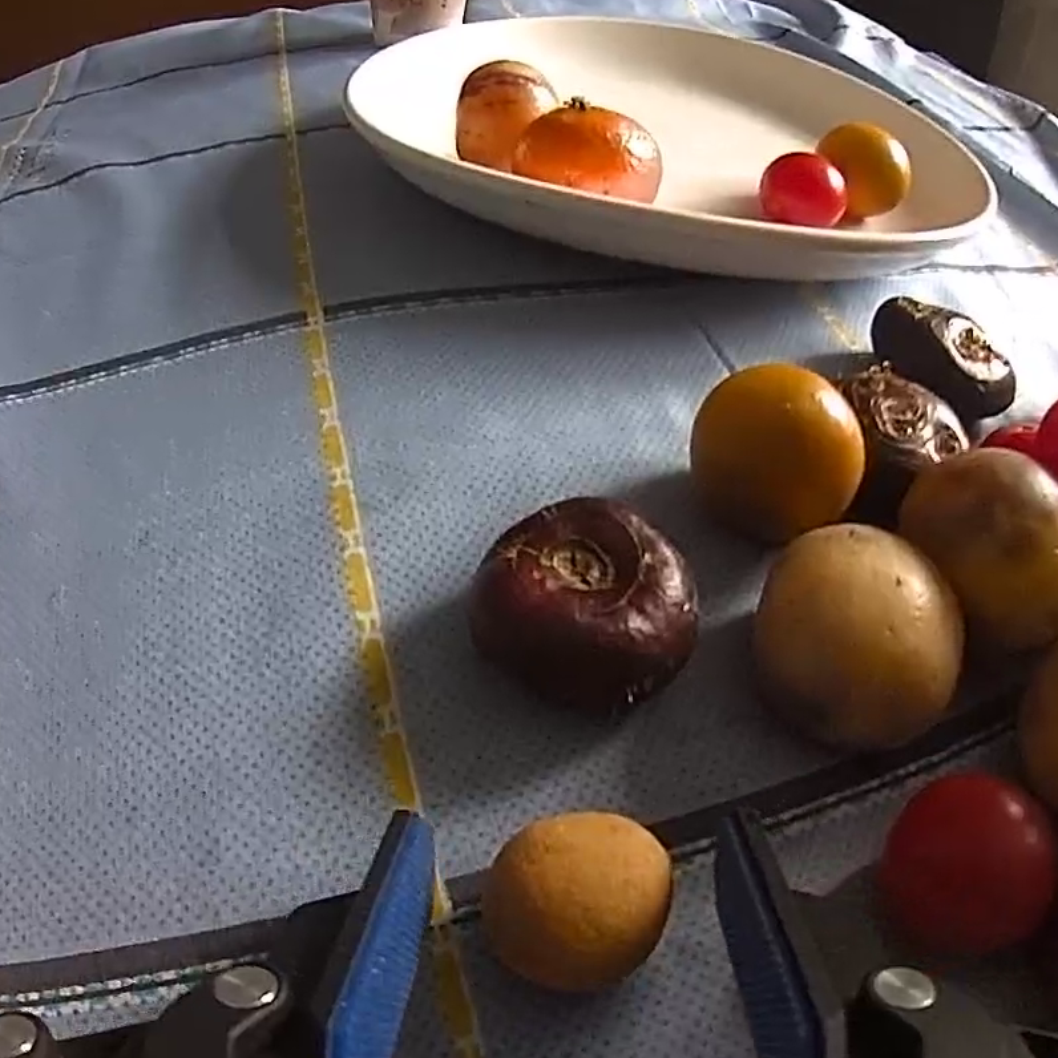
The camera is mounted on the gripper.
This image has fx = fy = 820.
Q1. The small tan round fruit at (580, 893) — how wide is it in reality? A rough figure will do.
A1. 3cm.

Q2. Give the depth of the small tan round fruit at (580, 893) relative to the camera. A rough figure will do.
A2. 11cm.

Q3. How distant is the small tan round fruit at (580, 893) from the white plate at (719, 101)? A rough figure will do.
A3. 39cm.

